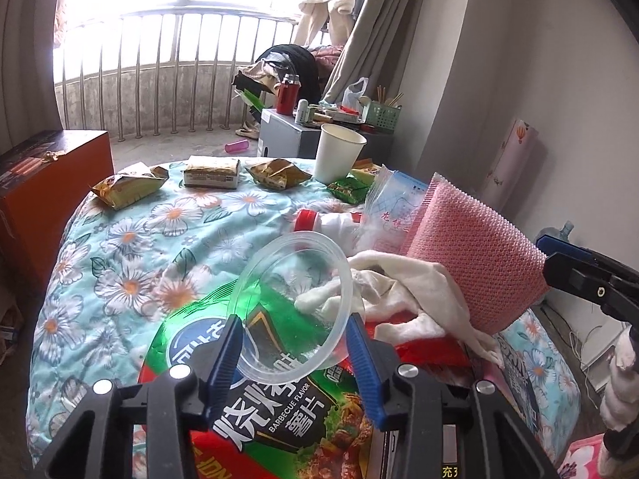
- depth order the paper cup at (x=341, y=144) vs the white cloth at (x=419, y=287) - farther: The paper cup.
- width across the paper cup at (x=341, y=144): 6.1cm.
